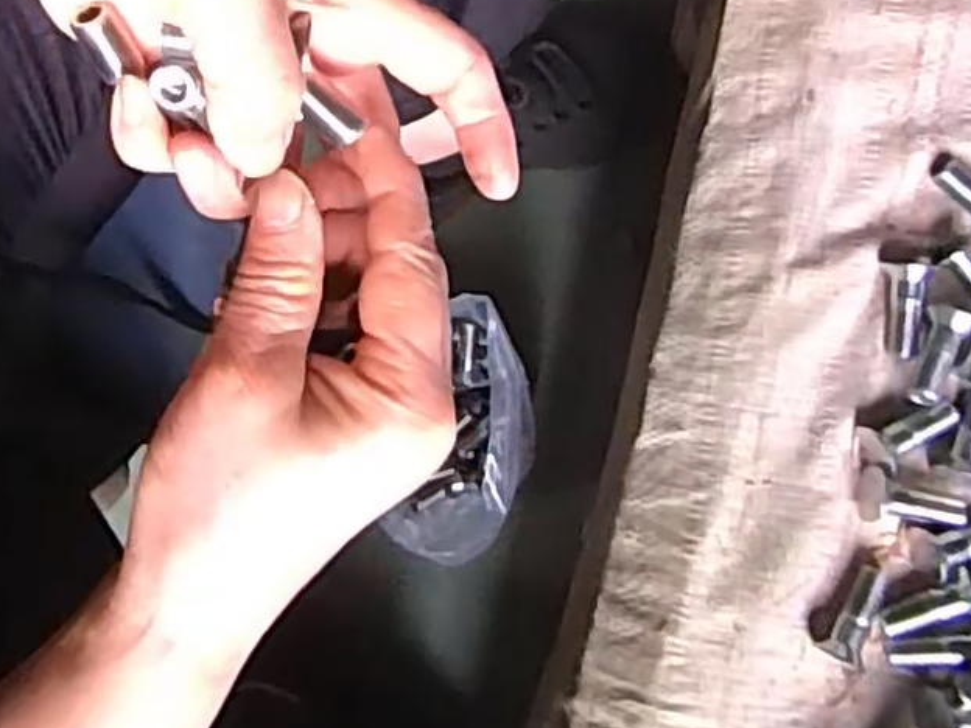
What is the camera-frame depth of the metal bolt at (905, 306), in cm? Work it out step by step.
Opposite edges: (907, 262), (907, 361)
Physical span across the line of sight ~ 3.7 cm
Span in pixels = 361 - 262 = 99 px
Focal length ~ 1030 px
Depth = focal length * physical span / span in pixels = 1030 * 3.7 / 99 = 38.5 cm
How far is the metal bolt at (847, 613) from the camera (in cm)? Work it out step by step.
Opposite edges: (882, 568), (832, 658)
Physical span across the line of sight ~ 3.6 cm
Span in pixels = sqrt((882 - 832)**2 + (658 - 568)**2) = 103 px
Depth = focal length * physical span / span in pixels = 1030 * 3.6 / 103 = 36.0 cm
